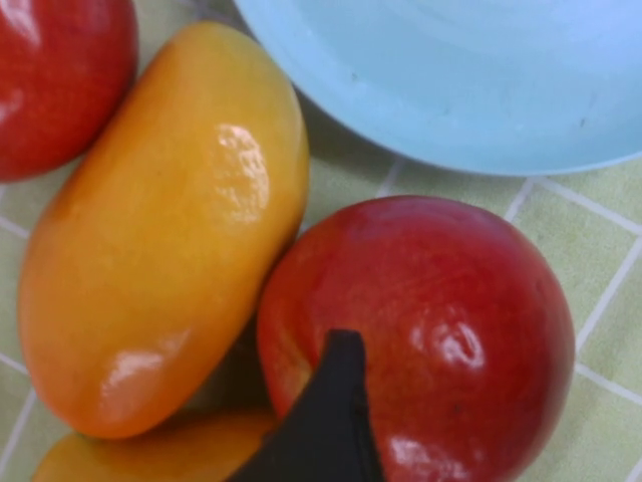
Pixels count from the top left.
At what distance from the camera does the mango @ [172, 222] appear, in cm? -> About 15.5 cm from the camera.
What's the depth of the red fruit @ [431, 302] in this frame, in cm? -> Around 13.0 cm.
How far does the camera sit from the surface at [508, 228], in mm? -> Its depth is about 151 mm.
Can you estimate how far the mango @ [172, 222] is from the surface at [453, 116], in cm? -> approx 8.9 cm
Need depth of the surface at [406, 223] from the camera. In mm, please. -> Somewhere near 143 mm.
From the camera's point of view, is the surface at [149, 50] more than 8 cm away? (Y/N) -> Y
